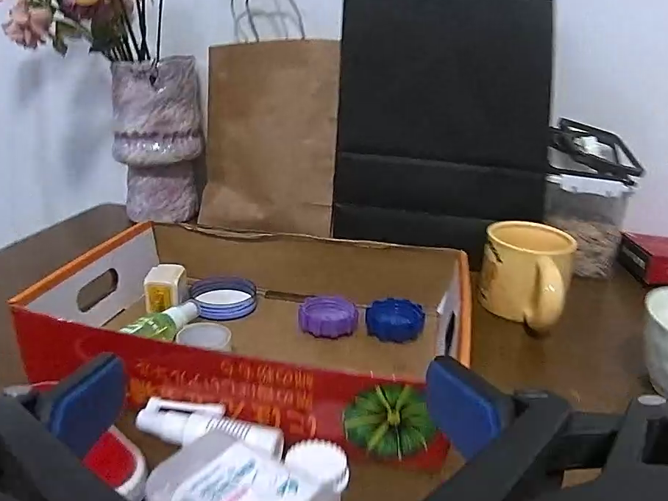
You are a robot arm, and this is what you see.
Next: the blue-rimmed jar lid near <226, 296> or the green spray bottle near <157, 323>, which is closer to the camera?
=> green spray bottle
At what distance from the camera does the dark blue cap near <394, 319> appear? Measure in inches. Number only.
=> 18.9
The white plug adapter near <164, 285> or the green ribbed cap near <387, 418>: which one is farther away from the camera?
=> white plug adapter
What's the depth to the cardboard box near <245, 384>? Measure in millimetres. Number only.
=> 335
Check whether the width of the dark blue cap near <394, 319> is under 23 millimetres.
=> No.
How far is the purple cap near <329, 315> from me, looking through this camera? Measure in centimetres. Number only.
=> 48.4
